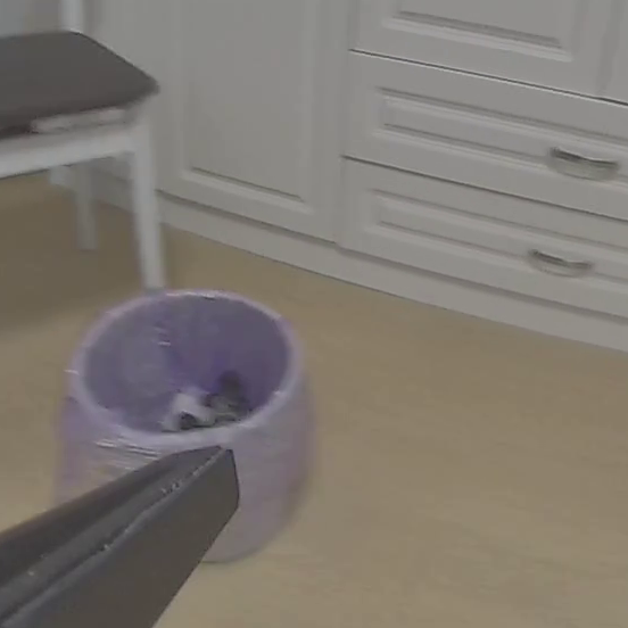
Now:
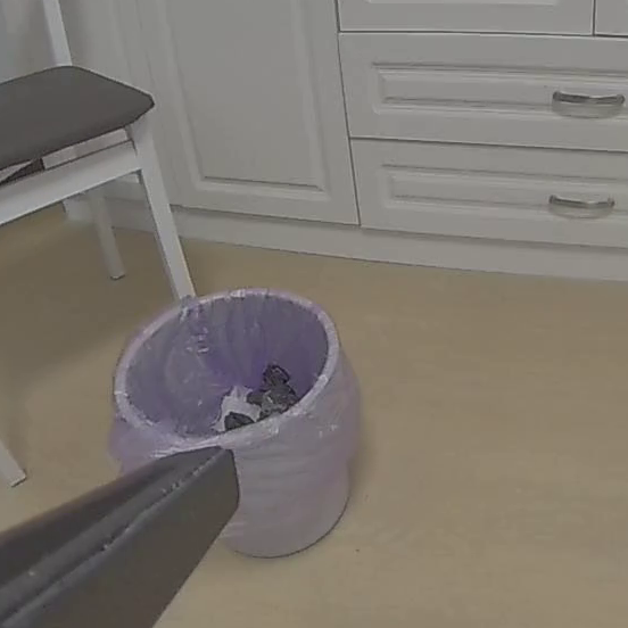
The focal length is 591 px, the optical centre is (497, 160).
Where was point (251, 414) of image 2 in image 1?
[203, 418]
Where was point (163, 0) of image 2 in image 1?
out of view
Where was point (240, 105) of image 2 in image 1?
[241, 104]
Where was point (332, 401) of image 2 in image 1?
[287, 418]
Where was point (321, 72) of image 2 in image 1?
[326, 87]
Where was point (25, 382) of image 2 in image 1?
out of view
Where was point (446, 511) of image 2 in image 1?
[379, 545]
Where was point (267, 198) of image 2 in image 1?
[251, 201]
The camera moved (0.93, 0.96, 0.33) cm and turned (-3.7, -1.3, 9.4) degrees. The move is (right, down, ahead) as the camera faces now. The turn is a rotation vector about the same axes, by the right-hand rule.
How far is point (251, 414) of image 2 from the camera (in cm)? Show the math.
In image 1: (203, 418)
Lens distortion: too large to triangulate
Estimated depth ≈ 58.1 cm
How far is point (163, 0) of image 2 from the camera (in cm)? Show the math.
In image 1: out of view, so can't triangulate
Estimated depth ≈ 93.9 cm
